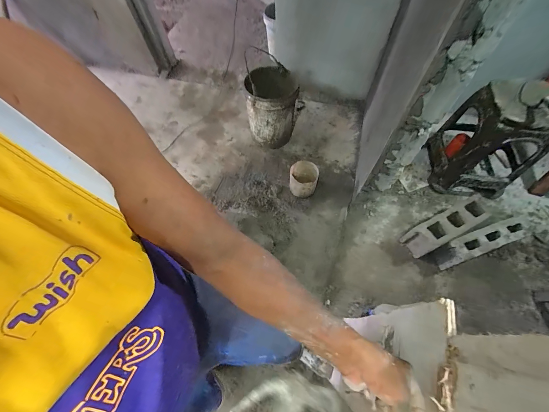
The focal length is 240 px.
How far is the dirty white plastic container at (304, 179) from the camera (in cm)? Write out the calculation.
Edge pixels: (303, 160), (303, 198)
True span ≈ 21.8 cm
Span in the image = 198 - 160 = 38 px
Depth = focal length * true span / span in the image = 240 * 21.8 / 38 = 137.7 cm
